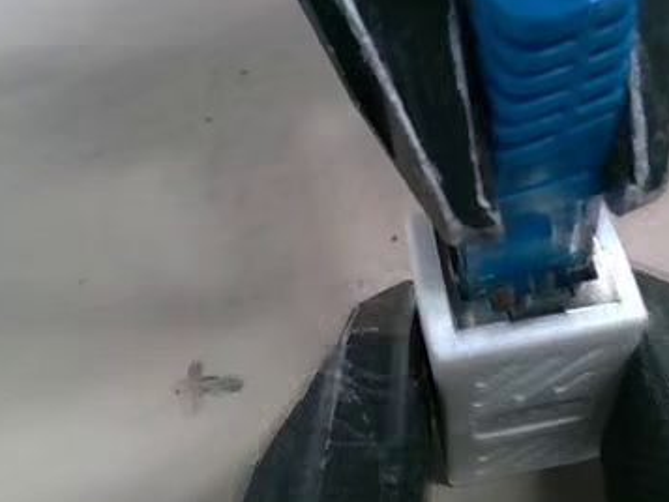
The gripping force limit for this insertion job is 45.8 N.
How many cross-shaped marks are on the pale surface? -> One
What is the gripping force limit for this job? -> The gripping force limit is 45.8 N.
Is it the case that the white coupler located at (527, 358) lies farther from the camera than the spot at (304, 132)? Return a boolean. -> false
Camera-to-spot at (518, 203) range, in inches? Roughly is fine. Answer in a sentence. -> It's 2 in away.
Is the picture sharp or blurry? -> Somewhat blurry
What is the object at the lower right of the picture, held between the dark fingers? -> It is a white, box-shaped connector housing with an open top.
